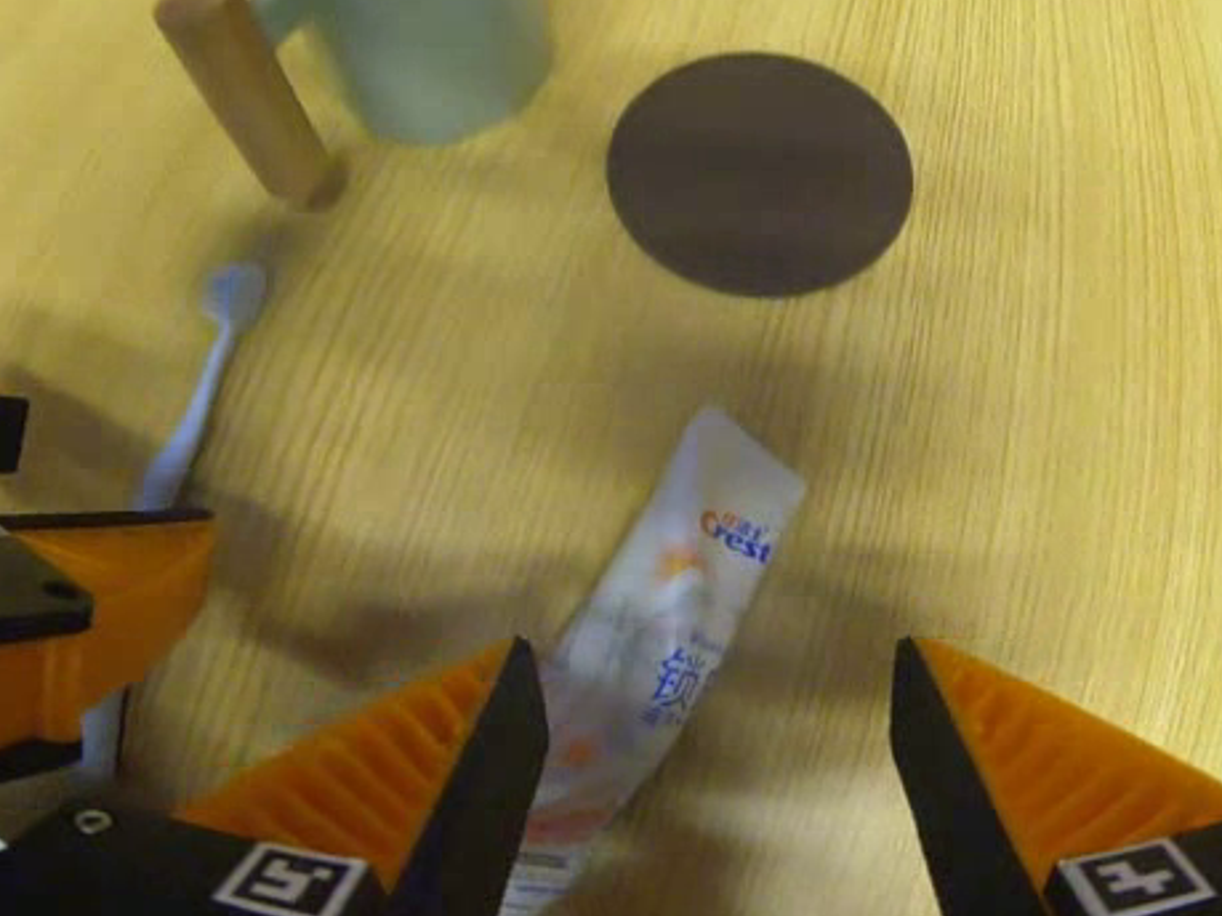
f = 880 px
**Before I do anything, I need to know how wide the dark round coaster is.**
0.084 m

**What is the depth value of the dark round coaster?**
0.238 m

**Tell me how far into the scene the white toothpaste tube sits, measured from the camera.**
0.176 m

